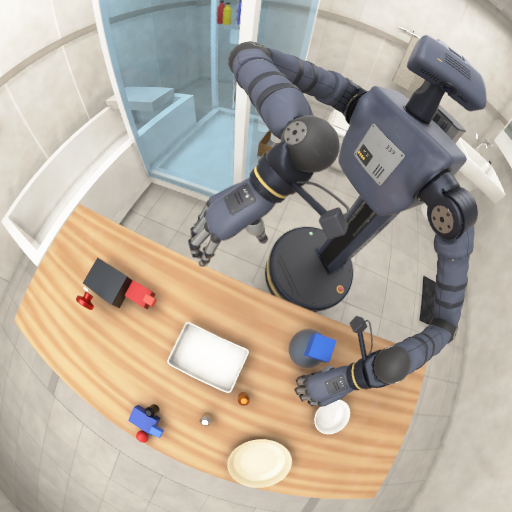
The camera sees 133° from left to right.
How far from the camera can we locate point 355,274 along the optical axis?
5.060 ft

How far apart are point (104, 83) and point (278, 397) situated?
284.7 cm

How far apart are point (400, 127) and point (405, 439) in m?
2.02

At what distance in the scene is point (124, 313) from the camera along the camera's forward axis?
523mm

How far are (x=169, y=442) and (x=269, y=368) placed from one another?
0.34 m

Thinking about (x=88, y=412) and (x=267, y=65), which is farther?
(x=88, y=412)

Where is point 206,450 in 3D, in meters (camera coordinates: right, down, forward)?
(-0.126, 0.495, 0.397)

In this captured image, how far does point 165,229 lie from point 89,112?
163.2 centimetres

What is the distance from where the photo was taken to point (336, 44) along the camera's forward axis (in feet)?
5.51

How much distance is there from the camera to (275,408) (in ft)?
1.52

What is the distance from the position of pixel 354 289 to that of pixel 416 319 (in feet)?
2.17

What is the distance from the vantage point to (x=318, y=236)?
1.34 meters

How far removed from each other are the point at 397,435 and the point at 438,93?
916 mm

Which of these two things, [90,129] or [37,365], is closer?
[37,365]

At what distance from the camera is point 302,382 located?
40.7 centimetres

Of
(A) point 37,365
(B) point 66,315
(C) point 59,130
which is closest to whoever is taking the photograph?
(B) point 66,315

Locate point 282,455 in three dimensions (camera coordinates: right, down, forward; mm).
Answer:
(68, 509, 397)

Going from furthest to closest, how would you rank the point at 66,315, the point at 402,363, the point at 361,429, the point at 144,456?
the point at 144,456 → the point at 66,315 → the point at 361,429 → the point at 402,363

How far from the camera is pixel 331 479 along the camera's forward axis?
14.47 inches

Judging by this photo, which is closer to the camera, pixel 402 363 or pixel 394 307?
pixel 402 363

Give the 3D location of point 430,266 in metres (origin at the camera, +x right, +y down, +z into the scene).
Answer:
(1.669, 0.100, 1.649)

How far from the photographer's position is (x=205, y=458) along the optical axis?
1.266 ft

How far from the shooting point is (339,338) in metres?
0.55
